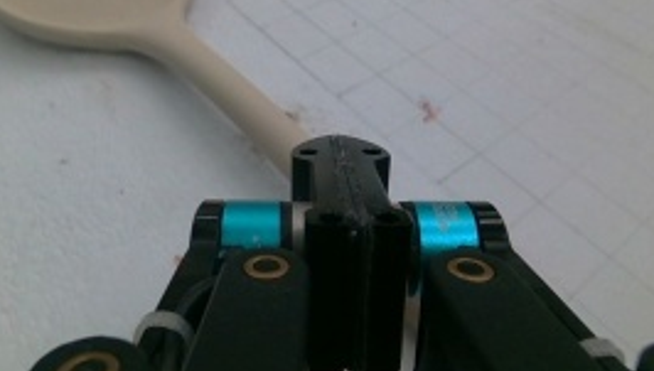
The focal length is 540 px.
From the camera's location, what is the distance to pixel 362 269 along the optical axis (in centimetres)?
7.4

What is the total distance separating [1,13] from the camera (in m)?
0.178

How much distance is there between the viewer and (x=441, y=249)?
78 mm

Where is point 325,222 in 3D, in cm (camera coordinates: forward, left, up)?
(7.6, 0.0, -0.5)

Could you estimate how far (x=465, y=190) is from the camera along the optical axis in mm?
171

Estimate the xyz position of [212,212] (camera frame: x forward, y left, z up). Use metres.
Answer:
(0.081, 0.018, -0.004)

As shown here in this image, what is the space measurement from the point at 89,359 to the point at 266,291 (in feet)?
0.067

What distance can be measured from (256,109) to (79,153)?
5.8 cm

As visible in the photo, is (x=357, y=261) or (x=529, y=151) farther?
(x=529, y=151)

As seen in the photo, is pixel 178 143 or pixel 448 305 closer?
pixel 448 305

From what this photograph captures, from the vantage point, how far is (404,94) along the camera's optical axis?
7.67 inches

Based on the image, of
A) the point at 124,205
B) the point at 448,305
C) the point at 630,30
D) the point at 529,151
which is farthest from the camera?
the point at 630,30

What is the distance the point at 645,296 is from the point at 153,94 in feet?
0.534

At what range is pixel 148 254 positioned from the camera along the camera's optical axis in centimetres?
14.5

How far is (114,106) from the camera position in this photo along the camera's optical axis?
176 mm

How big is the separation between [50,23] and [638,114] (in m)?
0.215

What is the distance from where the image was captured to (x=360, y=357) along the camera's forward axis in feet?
0.251

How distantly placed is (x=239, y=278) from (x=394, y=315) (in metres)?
0.024

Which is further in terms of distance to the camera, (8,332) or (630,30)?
(630,30)

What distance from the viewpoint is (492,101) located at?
7.76 inches

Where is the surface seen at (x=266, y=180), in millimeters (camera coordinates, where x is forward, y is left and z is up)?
(165, 19, 2)

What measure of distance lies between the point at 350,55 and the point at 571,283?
109 millimetres

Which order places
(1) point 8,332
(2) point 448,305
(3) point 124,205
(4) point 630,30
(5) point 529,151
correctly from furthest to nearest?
(4) point 630,30 > (5) point 529,151 > (3) point 124,205 > (1) point 8,332 > (2) point 448,305
